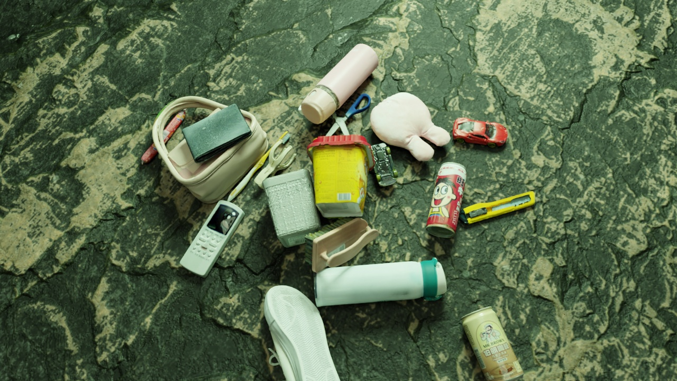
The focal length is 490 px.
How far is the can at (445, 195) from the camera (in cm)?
89.6
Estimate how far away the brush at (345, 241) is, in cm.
85.5
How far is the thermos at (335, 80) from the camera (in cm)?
100.6
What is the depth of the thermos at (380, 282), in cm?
84.0
